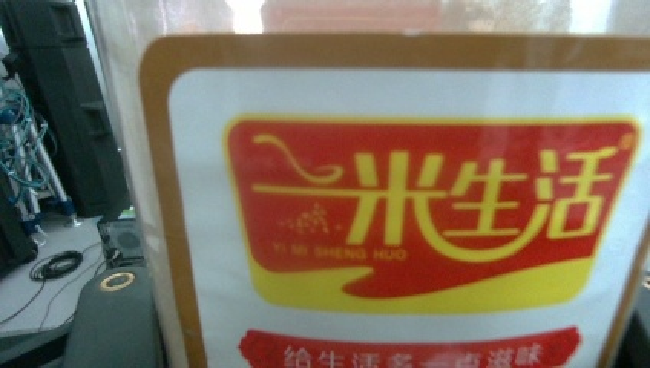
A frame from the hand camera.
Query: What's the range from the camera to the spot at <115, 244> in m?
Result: About 1.31 meters.
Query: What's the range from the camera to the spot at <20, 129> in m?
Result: About 1.61 meters.
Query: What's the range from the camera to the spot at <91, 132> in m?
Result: About 1.86 meters.
